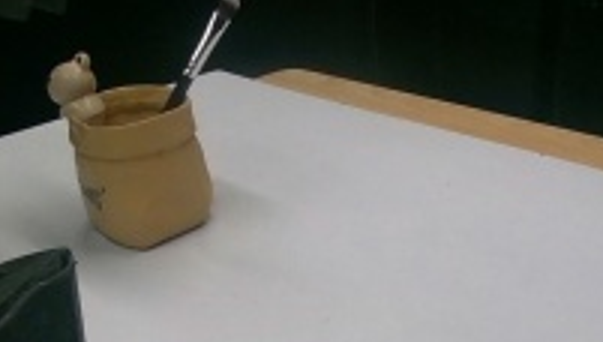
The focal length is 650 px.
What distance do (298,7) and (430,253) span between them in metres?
1.287

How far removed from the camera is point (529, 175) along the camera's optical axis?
42.4 cm

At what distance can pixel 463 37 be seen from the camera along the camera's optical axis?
1.581m

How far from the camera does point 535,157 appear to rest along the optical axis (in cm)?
44.9

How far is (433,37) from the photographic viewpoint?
62.94 inches

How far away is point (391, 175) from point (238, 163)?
117mm

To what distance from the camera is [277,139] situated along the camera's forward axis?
529 millimetres

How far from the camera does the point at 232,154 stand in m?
0.508

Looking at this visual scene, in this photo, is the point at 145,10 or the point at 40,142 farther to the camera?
the point at 145,10

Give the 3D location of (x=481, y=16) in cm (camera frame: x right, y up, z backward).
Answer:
(42.8, 36.3, -155.0)

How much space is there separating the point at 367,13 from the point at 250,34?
0.320 meters

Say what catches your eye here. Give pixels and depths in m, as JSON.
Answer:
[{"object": "cup", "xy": [145, 169], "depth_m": 0.368}]

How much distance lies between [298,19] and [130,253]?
1260 mm

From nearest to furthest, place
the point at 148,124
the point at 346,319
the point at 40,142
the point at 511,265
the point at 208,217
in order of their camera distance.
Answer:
the point at 346,319
the point at 511,265
the point at 148,124
the point at 208,217
the point at 40,142

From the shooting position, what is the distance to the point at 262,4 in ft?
4.860

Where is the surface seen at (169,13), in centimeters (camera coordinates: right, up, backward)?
(-25.3, 30.3, -131.3)

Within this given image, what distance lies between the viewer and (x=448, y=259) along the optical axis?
0.342 m

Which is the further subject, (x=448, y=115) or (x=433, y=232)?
(x=448, y=115)
